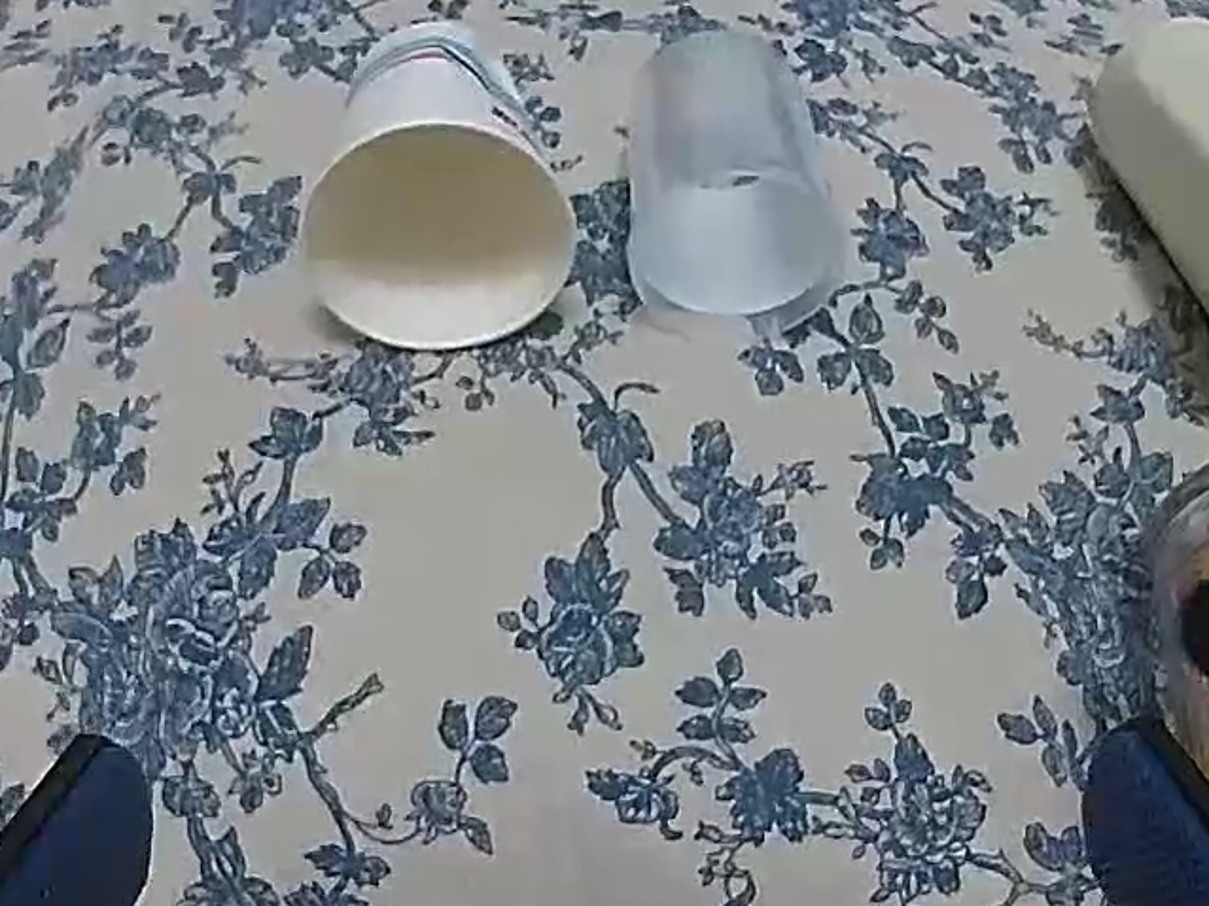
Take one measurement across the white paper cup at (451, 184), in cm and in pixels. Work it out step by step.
Actual size ≈ 6.7 cm
Opposite edges: (301, 260), (535, 143)
Size in the image = sqrt((535 - 301)^2 + (260 - 143)^2) = 262 px
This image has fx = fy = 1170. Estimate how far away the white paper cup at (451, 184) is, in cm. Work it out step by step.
Distance from the camera = focal length * actual size / size in the image = 1170 * 6.7 / 262 = 29.9 cm
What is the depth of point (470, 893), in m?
0.216
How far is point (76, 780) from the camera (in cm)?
10.0
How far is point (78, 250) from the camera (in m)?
0.331
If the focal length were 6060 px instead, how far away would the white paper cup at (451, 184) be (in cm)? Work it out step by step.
Distance from the camera = focal length * actual size / size in the image = 6060 * 6.7 / 262 = 155.0 cm
